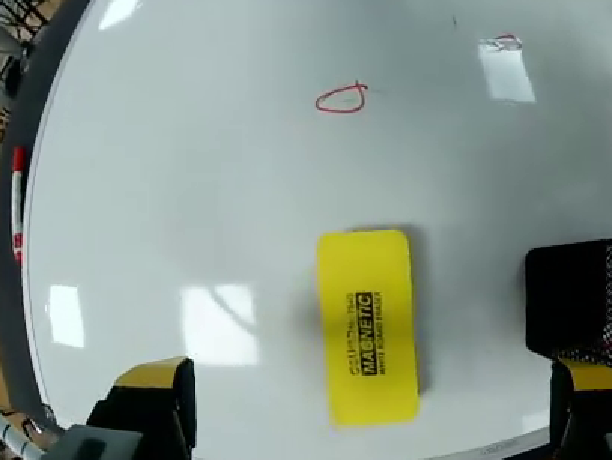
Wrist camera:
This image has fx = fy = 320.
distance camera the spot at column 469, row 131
approximately 18.7cm

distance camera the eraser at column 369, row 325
approximately 15.7cm

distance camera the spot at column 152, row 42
approximately 24.6cm

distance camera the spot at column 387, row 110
approximately 19.8cm

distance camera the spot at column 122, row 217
approximately 22.1cm

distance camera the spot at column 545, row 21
approximately 18.7cm

